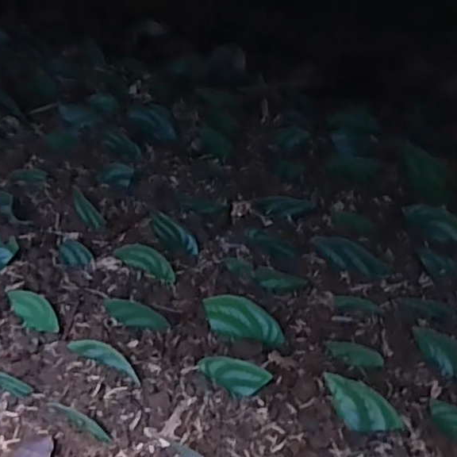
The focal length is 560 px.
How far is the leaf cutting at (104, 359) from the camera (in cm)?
35.1
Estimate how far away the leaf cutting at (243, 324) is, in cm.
37.2
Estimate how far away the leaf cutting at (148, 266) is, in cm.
41.2
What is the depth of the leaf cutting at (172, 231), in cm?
43.6
